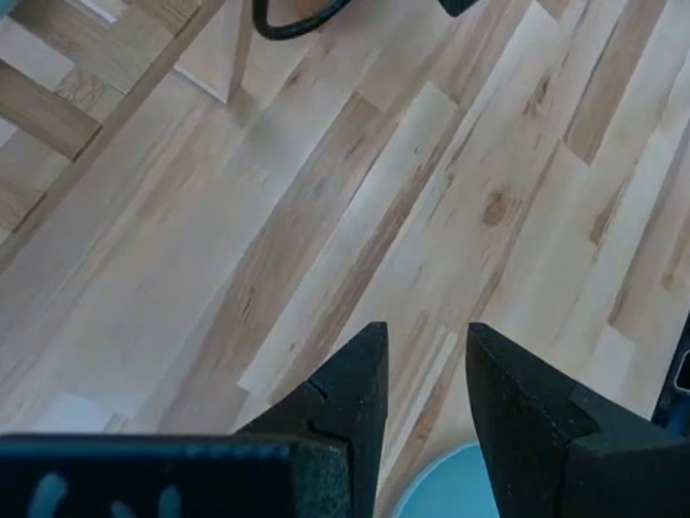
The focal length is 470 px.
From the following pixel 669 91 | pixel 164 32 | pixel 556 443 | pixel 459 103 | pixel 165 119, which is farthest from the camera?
pixel 669 91

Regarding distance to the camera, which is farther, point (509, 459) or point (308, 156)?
point (308, 156)

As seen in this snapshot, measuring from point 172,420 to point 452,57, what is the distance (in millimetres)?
353

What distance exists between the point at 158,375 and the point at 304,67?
0.789ft

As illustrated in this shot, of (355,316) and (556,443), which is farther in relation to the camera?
(355,316)

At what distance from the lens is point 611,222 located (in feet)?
1.416

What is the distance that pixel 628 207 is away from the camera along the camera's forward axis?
0.440 m

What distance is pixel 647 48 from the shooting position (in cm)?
46.6

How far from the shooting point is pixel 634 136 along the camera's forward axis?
1.475ft

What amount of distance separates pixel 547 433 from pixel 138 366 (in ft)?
0.971

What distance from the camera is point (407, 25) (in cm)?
38.5

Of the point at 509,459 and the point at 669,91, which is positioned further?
the point at 669,91

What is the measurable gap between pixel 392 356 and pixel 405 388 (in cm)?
2.7

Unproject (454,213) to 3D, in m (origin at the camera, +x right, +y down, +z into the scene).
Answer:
(0.092, -0.038, 0.384)

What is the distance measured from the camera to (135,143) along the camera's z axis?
320 mm

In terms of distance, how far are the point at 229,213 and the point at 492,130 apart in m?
0.234

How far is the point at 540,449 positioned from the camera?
0.216ft

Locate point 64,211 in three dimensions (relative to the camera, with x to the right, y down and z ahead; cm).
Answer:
(-17.2, -2.9, 30.6)

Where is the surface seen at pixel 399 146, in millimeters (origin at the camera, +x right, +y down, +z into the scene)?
(45, -90, 374)

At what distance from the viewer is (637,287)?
435mm

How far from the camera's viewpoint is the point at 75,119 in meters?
0.155

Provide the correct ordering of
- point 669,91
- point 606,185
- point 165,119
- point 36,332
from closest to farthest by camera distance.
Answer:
point 36,332 → point 165,119 → point 606,185 → point 669,91

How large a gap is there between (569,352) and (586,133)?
21.0cm
